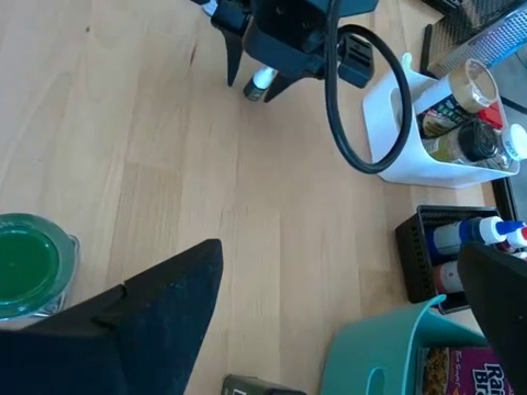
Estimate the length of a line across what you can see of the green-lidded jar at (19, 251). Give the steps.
Real size ≈ 4.4 cm
Edge pixels: (19, 213), (19, 317)
Size in pixels = 317 − 213 = 104 px
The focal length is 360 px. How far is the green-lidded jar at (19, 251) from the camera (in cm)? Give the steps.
Depth = focal length × real size / size in pixels = 360 × 4.4 / 104 = 15.2 cm
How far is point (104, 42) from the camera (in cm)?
30.8
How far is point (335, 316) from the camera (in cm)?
34.8
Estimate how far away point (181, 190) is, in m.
0.305
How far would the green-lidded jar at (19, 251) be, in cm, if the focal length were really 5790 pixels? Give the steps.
Depth = focal length × real size / size in pixels = 5790 × 4.4 / 104 = 245.0 cm
